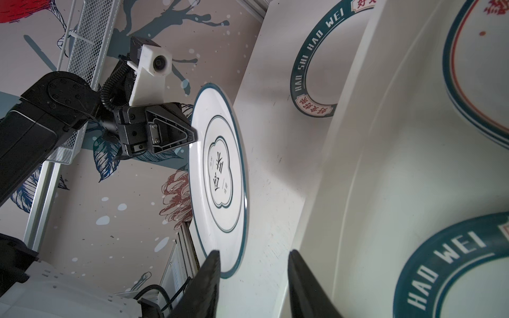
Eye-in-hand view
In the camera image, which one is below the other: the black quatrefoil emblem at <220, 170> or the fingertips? The fingertips.
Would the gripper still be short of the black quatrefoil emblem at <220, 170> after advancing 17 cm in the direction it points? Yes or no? No.
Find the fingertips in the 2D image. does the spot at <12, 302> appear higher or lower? Lower.
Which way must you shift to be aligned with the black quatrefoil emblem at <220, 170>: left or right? Left.
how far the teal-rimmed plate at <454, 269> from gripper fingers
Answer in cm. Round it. 15 cm.
